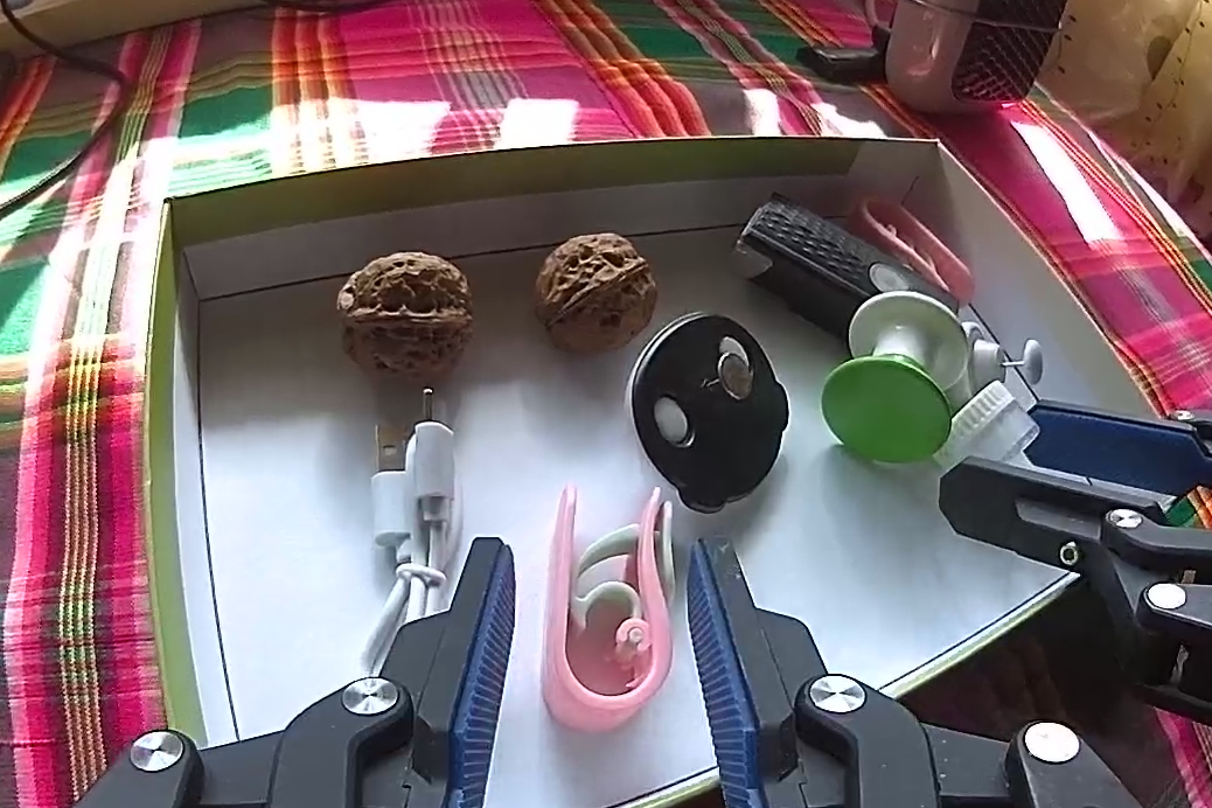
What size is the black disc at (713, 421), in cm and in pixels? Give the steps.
True size ≈ 4.1 cm
Edges: (664, 326), (750, 492)
Apparent size = √((750 − 664)² + (492 − 326)²) = 187 px
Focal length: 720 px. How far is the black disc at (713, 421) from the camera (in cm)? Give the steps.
Depth = focal length × true size ÷ apparent size = 720 × 4.1 ÷ 187 = 15.8 cm
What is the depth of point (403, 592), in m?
0.129
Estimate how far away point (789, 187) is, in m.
0.216
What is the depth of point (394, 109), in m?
0.233
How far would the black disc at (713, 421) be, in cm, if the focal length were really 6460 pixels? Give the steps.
Depth = focal length × true size ÷ apparent size = 6460 × 4.1 ÷ 187 = 141.6 cm
